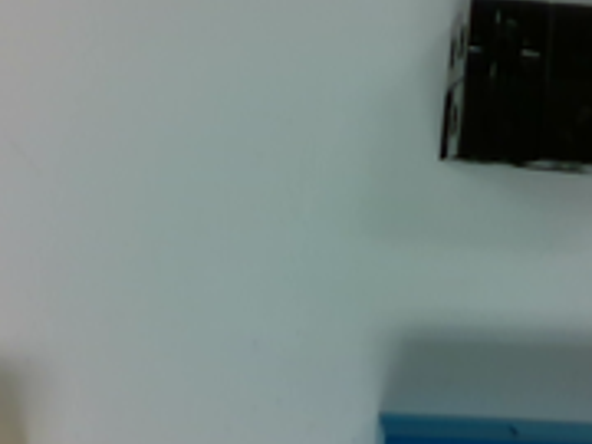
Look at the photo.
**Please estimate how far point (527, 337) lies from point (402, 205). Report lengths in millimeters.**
51 mm

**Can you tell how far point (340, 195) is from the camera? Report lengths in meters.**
0.279 m

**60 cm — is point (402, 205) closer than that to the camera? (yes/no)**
yes

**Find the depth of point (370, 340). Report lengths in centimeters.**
28.0 cm

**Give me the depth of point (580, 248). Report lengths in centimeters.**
27.8 cm

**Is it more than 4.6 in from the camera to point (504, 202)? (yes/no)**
yes

